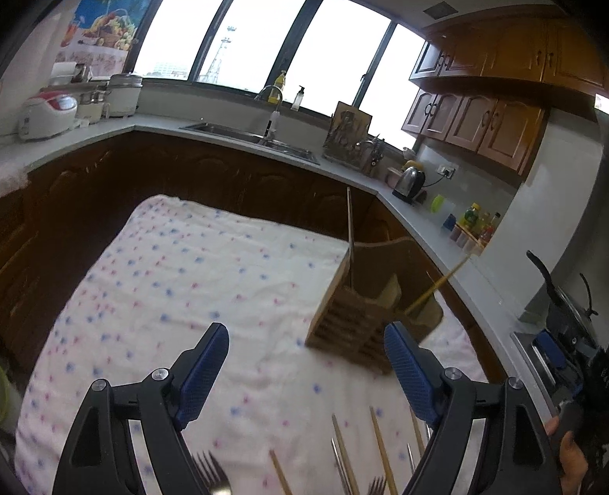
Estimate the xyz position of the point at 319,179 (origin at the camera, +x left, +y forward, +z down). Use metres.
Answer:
(-0.072, 1.137, -0.331)

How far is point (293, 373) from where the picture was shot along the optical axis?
0.692ft

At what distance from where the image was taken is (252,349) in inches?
8.58

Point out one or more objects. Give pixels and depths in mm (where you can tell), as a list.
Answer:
- spotted cloth (178, 275): 256 mm
- fork (213, 478)

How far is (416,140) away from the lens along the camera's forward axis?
167.7 cm

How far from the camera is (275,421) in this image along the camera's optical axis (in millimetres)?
162

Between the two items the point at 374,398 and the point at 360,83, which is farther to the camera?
the point at 360,83

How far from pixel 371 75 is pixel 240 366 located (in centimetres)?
195.8

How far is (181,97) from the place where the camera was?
1334mm

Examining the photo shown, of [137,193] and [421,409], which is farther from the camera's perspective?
[137,193]

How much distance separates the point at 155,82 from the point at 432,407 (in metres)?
2.12

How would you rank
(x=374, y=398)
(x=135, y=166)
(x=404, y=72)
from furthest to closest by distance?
(x=404, y=72)
(x=135, y=166)
(x=374, y=398)

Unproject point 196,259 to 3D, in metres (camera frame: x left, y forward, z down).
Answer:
(0.142, 0.293, 0.014)

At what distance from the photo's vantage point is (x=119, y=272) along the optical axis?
216 millimetres

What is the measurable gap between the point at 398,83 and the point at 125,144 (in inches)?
73.74

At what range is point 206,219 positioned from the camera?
0.38 metres

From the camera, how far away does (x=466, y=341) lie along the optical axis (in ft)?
1.20

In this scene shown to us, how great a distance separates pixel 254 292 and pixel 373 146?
1.56m
